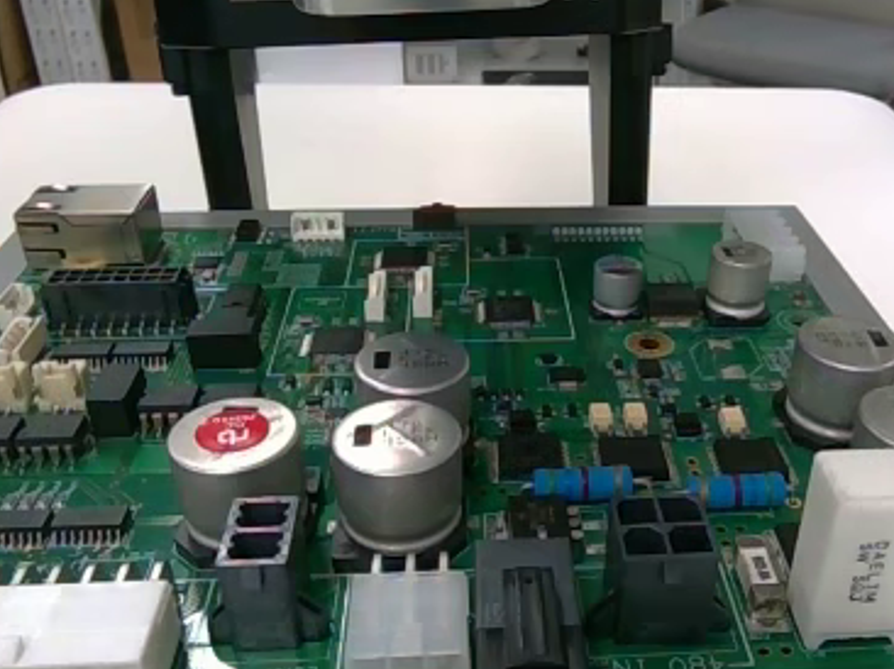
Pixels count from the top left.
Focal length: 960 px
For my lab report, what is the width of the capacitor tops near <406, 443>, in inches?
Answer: The capacitor tops near <406, 443>: about 0.7 inches.
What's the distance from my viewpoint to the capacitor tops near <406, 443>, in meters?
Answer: The camera is 0.133 meters from the capacitor tops near <406, 443>.
